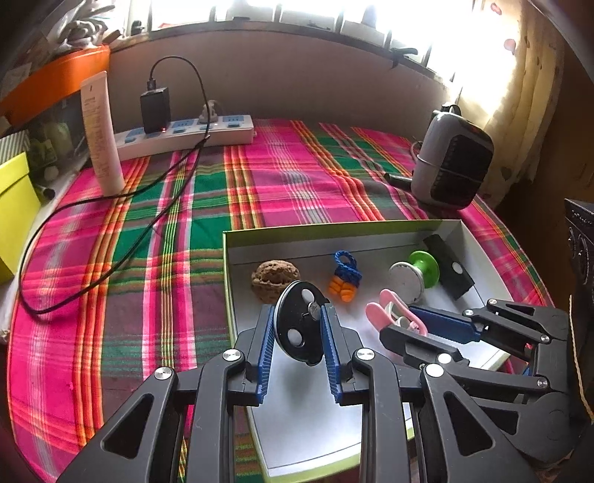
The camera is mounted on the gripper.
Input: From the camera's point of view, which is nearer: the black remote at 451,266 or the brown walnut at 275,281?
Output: The brown walnut
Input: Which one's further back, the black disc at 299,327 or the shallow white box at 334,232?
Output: The shallow white box
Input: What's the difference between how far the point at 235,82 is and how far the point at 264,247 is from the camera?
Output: 21.1 centimetres
